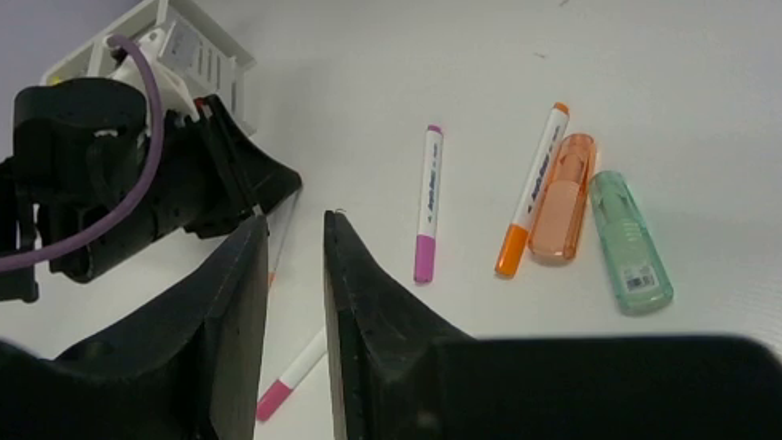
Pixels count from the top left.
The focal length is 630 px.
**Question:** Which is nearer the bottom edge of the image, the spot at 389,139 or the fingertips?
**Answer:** the fingertips

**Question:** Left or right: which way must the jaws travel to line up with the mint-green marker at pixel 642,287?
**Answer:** right

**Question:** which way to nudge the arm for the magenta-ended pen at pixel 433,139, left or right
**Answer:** right

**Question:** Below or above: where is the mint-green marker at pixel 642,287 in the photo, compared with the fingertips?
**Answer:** below

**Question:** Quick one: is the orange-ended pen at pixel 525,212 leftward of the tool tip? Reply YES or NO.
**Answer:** NO

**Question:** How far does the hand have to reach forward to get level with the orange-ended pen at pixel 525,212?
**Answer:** around 5.3 in

